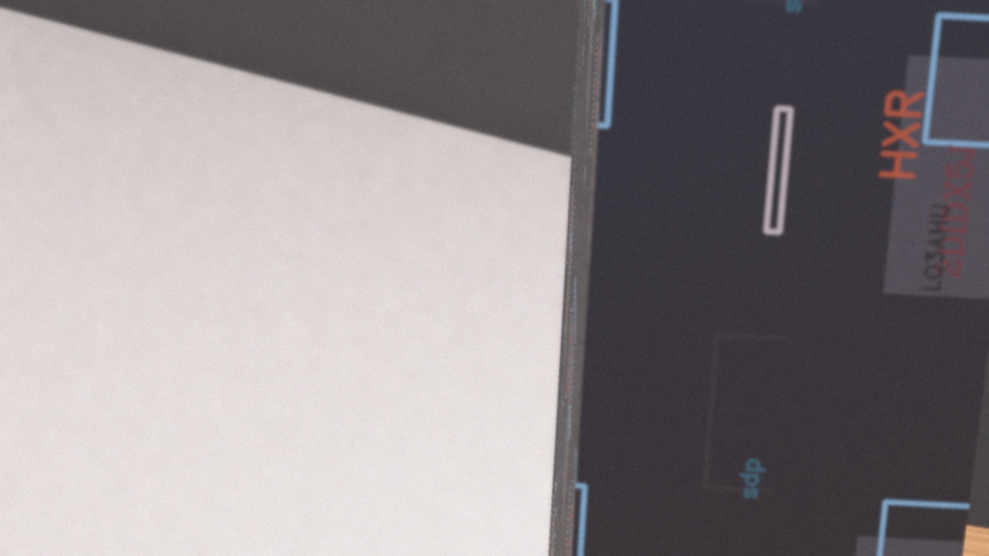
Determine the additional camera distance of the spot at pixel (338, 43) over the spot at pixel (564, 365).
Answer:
around 337 centimetres
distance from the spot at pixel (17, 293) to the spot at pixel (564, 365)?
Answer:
around 265 centimetres
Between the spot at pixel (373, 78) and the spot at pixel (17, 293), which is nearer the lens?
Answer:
the spot at pixel (17, 293)
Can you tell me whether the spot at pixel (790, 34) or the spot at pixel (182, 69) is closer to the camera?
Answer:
the spot at pixel (790, 34)
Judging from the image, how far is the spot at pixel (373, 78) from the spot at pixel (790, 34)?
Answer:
around 352 centimetres
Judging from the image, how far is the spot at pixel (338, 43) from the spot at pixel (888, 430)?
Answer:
around 354 centimetres
